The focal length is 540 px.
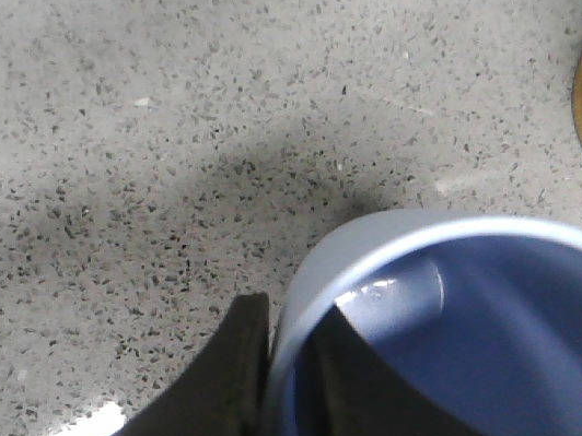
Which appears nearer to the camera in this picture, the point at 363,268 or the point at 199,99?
the point at 363,268

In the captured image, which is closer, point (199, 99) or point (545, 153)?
point (199, 99)

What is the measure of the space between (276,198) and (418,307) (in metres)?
0.063

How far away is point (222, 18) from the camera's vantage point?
0.191 m

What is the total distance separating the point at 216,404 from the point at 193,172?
0.401 ft

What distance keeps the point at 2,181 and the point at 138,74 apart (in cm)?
5.7

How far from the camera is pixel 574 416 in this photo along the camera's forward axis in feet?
0.417

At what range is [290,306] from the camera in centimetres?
11.7

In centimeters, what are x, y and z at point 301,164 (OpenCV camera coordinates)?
(0.4, -2.0, 19.5)

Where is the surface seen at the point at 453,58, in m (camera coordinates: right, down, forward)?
(0.063, -0.062, 0.209)

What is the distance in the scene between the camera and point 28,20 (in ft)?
0.583

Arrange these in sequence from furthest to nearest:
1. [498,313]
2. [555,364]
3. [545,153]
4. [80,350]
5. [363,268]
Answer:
[545,153] > [80,350] > [498,313] > [555,364] > [363,268]

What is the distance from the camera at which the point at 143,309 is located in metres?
0.183

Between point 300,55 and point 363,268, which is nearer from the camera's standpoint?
point 363,268

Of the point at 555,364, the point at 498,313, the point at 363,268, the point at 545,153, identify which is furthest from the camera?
the point at 545,153

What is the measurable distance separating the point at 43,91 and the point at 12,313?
7.4 cm

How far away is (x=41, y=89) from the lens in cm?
17.8

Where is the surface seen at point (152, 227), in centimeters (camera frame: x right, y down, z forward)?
(-4.8, 0.3, 18.4)

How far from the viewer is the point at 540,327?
0.141m

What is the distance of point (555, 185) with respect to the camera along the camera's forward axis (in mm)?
217

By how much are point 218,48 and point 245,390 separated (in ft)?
0.460

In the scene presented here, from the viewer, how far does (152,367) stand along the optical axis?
0.600ft

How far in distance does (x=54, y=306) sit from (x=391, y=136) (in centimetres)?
13.3
